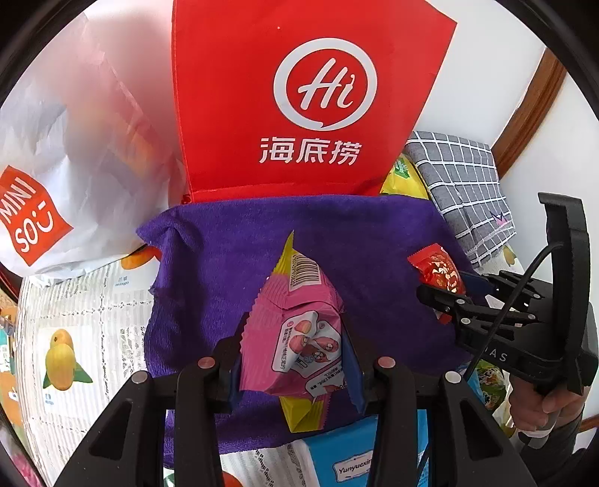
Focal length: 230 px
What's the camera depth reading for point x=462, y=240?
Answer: About 10.0 inches
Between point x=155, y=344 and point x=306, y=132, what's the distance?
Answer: About 7.7 inches
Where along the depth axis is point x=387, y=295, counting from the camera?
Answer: About 8.7 inches
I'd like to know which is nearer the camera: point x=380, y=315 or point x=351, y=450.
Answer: Point x=351, y=450
